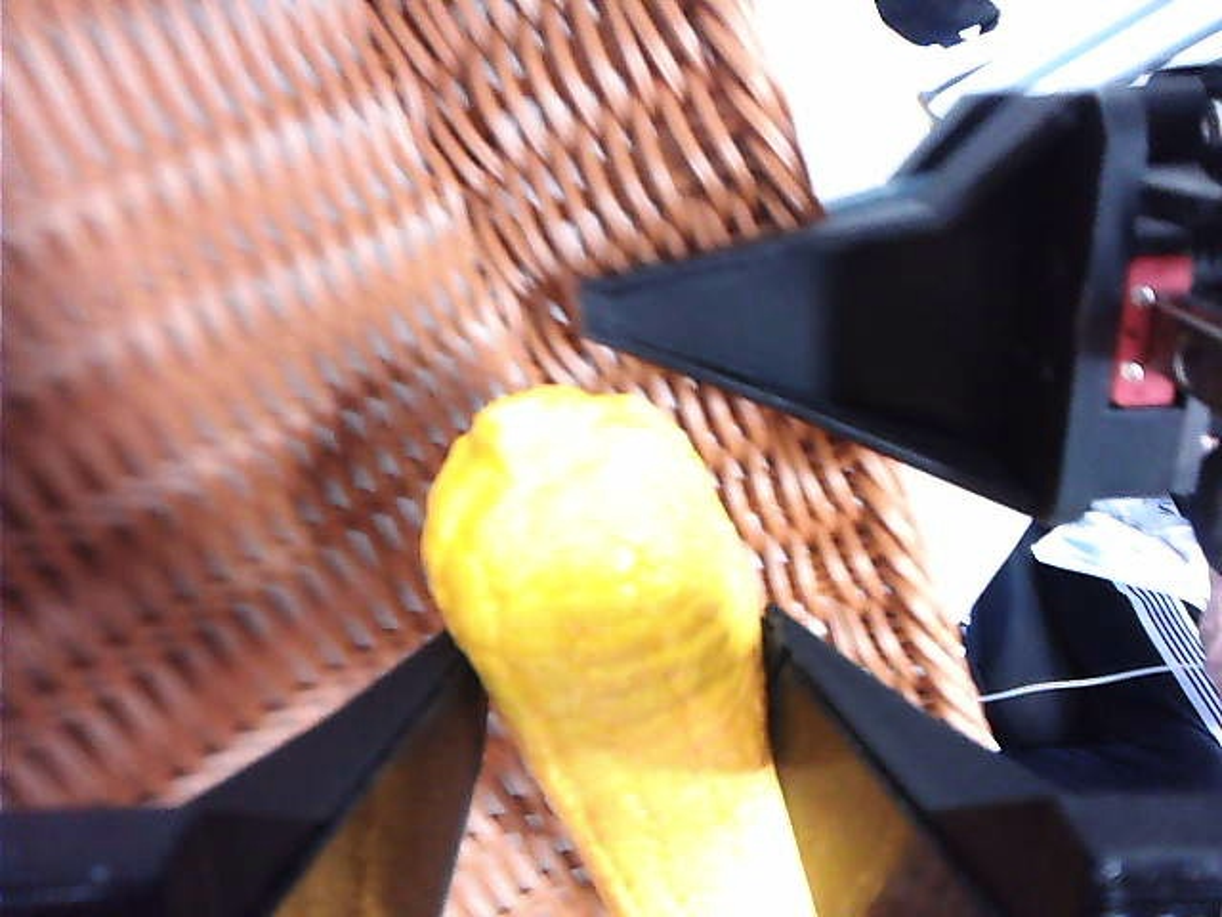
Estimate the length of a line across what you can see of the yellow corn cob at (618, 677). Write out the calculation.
Actual size: about 5.0 cm
Edge pixels: (514, 733), (764, 600)
Size in pixels = sqrt((764 - 514)^2 + (733 - 600)^2) = 283 px
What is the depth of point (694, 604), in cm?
13.7
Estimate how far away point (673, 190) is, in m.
0.19
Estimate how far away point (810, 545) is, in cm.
22.5
